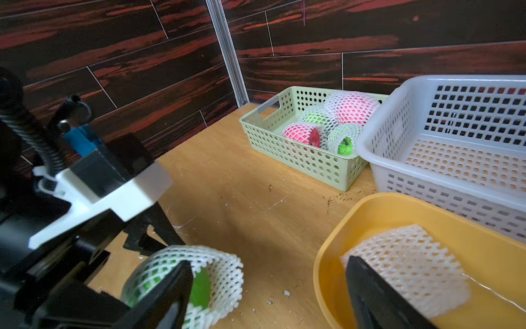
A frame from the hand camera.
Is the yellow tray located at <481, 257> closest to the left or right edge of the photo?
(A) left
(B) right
(B)
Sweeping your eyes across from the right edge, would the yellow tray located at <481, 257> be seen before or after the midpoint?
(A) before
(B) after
(A)
